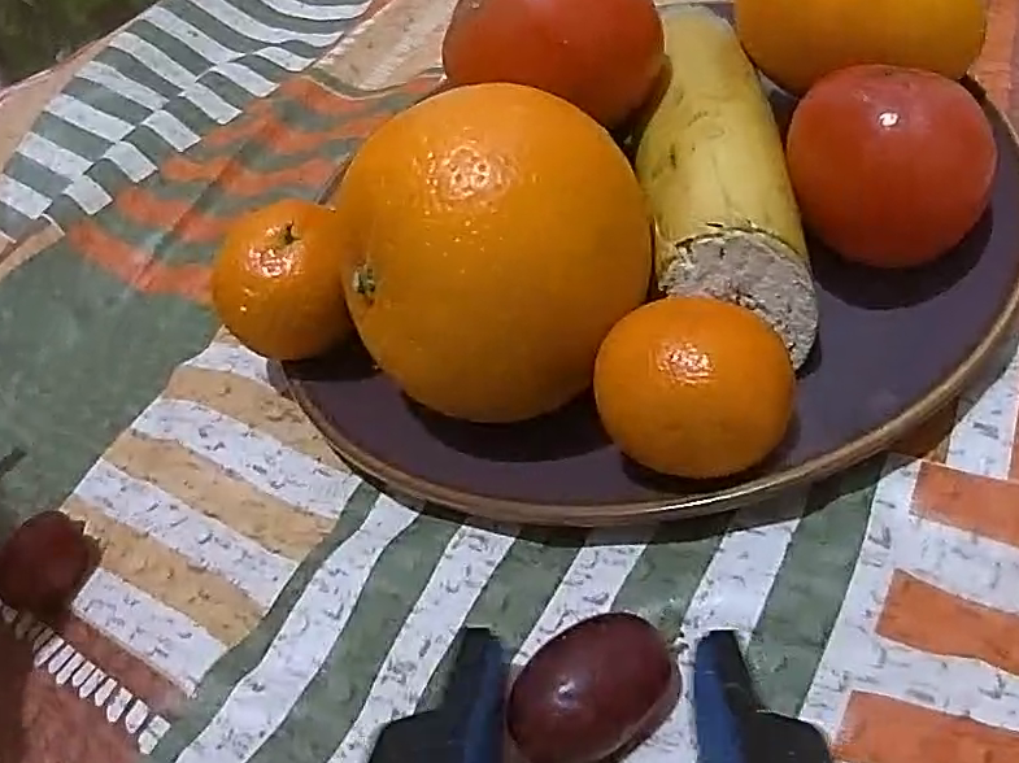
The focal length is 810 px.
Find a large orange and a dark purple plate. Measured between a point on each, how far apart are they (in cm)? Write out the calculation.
Large orange: pixel (495, 209), depth ≈ 12.9 cm
Dark purple plate: pixel (906, 344), depth ≈ 14.8 cm
Offset across the image ≈ 8.0 cm
Depth offset = 14.8 - 12.9 = 1.9 cm
Total distance = √(offset across the image² + depth offset²) = √(8.0² + 1.9²) = 8.2 cm
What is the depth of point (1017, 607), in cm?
12.7
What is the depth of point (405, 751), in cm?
9.1
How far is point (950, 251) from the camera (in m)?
0.158
